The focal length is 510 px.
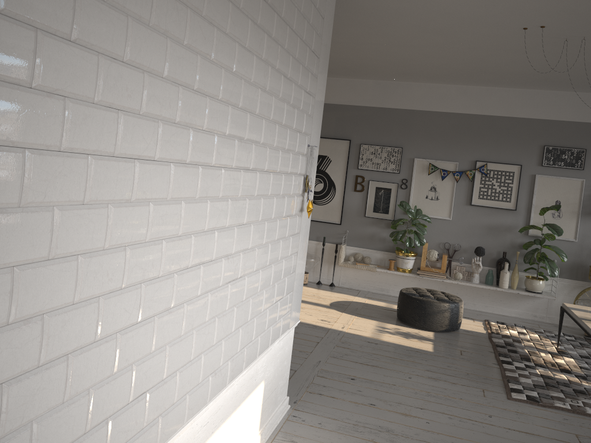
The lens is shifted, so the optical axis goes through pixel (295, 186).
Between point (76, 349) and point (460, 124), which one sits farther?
point (460, 124)

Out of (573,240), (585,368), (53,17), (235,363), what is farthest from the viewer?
(573,240)

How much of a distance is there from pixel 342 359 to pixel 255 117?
2926 mm

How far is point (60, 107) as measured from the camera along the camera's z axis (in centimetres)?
109

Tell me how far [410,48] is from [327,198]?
8.99 feet

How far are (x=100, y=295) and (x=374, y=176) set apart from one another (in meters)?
6.19

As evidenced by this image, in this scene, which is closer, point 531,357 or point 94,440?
point 94,440

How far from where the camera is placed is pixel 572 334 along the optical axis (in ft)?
20.3

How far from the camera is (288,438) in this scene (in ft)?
9.92

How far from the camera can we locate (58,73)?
108cm

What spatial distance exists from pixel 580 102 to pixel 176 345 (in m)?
6.50

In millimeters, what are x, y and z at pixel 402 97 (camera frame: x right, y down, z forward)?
(1503, -1256, 7167)

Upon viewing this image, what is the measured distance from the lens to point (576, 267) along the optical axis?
21.5 ft

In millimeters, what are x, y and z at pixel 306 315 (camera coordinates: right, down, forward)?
(125, 1433, 5688)

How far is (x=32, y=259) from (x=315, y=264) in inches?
247

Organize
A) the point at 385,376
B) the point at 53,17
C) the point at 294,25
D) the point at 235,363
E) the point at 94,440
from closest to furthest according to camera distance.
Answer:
the point at 53,17 < the point at 94,440 < the point at 235,363 < the point at 294,25 < the point at 385,376

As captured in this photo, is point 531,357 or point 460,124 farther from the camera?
point 460,124

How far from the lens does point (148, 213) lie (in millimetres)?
1473

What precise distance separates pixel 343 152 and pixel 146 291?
602 cm

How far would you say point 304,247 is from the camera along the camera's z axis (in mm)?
3288

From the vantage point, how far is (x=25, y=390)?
1091mm

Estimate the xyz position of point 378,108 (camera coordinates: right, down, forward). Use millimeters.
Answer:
(1186, -1108, 7259)

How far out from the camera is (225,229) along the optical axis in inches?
80.2
